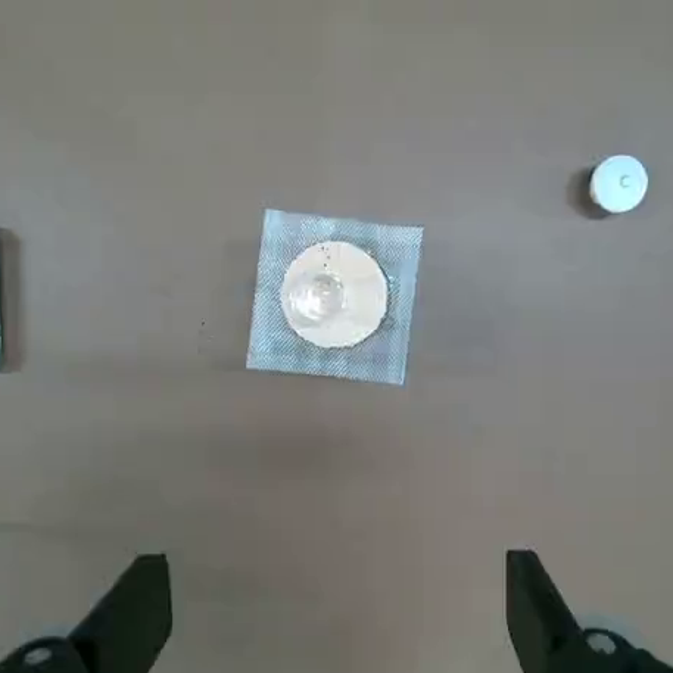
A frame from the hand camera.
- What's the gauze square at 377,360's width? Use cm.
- Just about 12 cm.
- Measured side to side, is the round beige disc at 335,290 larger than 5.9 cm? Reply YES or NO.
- YES
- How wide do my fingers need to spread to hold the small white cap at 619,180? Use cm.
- About 5 cm across.
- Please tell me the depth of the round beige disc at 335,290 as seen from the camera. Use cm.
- Its depth is about 44 cm.
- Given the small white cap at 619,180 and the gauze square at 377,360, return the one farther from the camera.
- I'd go with the small white cap.
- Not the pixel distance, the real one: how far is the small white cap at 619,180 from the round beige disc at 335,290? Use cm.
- Roughly 30 cm in a straight line.
